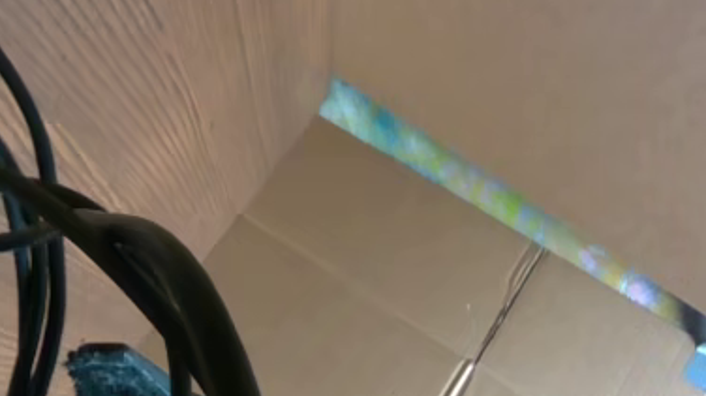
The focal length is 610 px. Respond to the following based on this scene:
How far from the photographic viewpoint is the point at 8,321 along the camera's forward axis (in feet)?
1.688

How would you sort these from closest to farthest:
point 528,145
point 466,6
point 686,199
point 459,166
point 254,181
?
point 466,6
point 686,199
point 528,145
point 254,181
point 459,166

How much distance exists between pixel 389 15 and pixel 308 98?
0.684 feet

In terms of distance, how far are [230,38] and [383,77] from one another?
33.1 centimetres

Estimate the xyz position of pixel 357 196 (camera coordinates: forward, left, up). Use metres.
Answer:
(0.991, -0.004, 0.001)

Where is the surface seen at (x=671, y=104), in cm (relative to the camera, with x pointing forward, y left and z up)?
(63.6, -30.2, 8.8)

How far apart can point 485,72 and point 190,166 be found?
1.186ft

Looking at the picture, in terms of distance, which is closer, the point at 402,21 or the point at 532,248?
the point at 402,21

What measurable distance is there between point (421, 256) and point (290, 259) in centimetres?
20.4

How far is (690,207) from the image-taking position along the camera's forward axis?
2.430ft

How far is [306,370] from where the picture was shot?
2.913 feet

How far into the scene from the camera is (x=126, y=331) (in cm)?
79.0

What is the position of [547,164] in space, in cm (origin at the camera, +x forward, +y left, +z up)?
(83.8, -24.9, 4.2)

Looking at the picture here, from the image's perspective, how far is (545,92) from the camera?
2.380 feet

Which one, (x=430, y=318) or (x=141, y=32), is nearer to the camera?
(x=141, y=32)

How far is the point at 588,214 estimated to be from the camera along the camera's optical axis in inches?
34.52

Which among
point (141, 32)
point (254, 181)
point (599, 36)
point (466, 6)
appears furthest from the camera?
point (254, 181)

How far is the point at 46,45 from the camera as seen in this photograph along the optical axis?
0.384 meters

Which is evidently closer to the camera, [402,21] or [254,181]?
[402,21]

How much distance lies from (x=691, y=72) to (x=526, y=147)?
0.839 ft

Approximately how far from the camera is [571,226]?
922 mm

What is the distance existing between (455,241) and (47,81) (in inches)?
27.40

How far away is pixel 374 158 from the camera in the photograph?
1019mm
